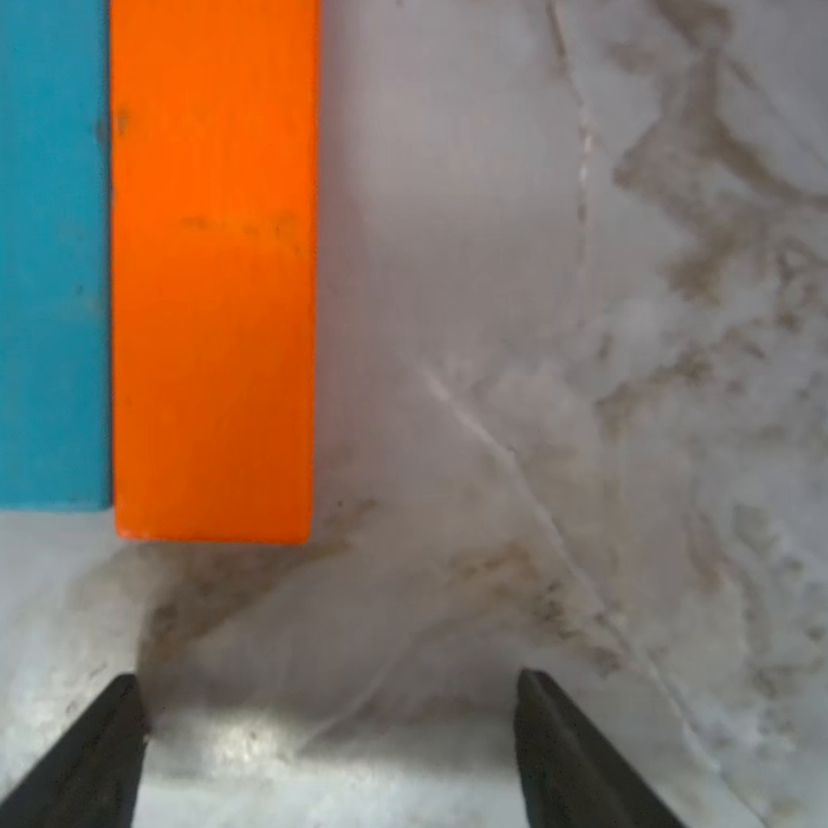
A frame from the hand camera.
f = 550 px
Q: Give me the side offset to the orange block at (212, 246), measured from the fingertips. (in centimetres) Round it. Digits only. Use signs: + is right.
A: -2
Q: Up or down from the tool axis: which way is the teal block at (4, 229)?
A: up
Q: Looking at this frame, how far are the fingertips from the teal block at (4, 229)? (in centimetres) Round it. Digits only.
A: 9
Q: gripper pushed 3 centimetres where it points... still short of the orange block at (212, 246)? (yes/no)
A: no
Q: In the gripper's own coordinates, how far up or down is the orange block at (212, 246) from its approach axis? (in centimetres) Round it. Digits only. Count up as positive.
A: +7
